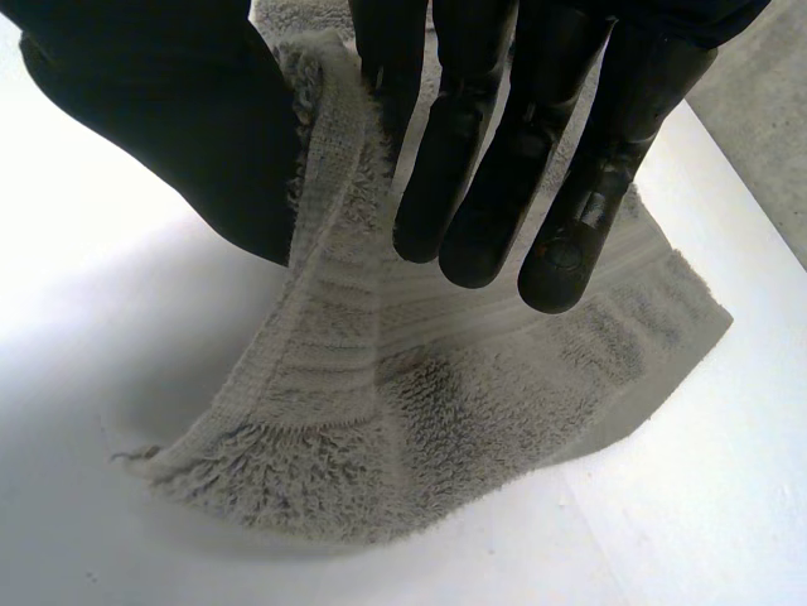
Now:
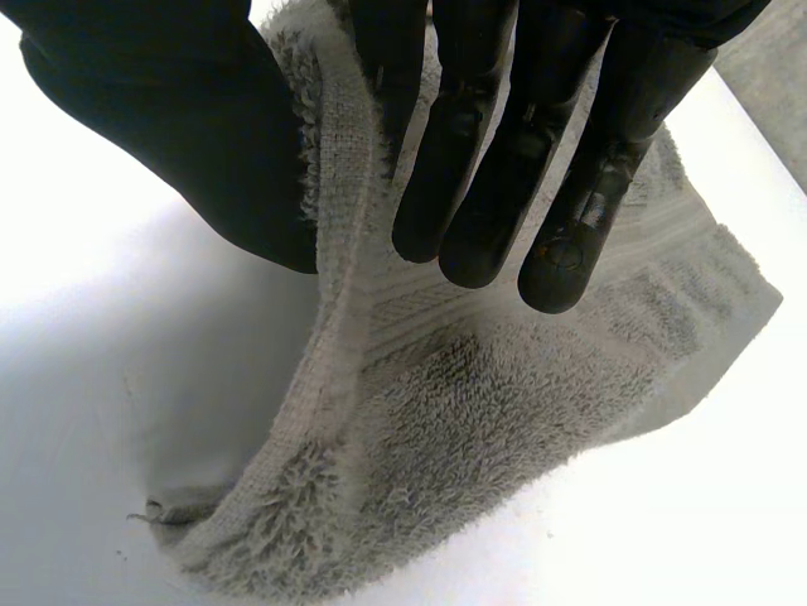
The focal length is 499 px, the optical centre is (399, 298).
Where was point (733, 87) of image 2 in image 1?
[698, 112]
